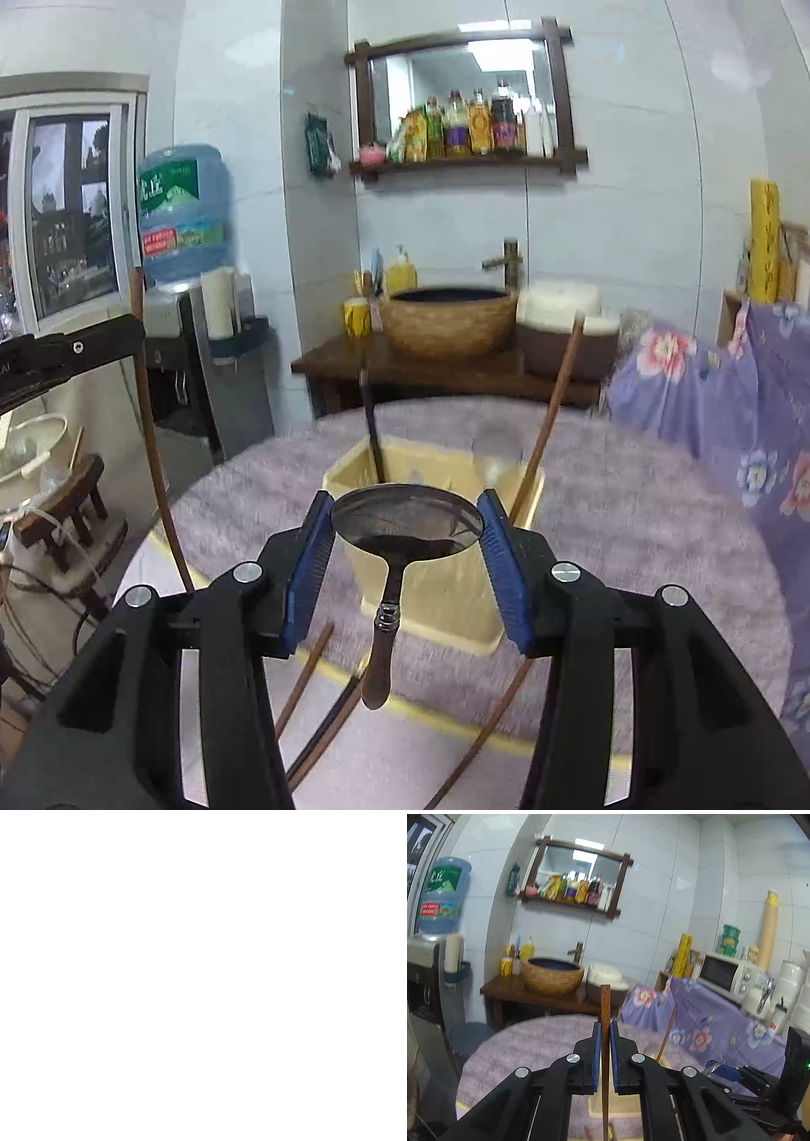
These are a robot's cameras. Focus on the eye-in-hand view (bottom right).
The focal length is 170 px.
Quick check: how far is the surface at (628, 976) from the round purple-cloth table at (524, 1051) (millimetres)? Digits only.
1103

Quick check: how far is the floral purple cloth at (713, 1018) from the surface at (479, 956) (millimetres)? Digits only.
1357

What's the distance to the woven basin at (554, 975) from the camera position (millimetres)? Digits only.
815

please estimate depth for the surface at (617, 881)
I need it in millimetres. Digits only.
1137

What's the camera depth reading for the brown wooden chopstick at (605, 1007) (millimetres)? Digits only.
111

